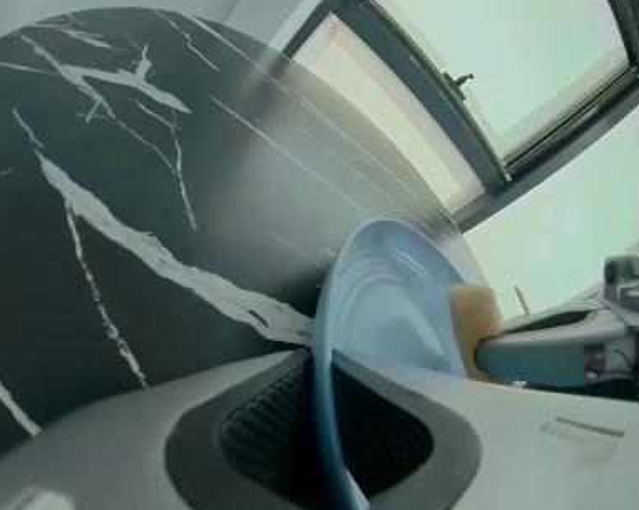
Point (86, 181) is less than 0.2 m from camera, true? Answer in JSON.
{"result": true}
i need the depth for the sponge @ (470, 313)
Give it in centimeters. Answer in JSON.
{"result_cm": 16.9}
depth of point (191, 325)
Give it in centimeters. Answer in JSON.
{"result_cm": 9.1}
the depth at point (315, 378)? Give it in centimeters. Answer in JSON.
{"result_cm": 10.8}
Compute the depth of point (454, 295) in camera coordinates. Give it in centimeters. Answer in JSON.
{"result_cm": 17.9}
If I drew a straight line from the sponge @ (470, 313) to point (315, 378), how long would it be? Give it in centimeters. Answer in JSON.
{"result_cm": 12.8}
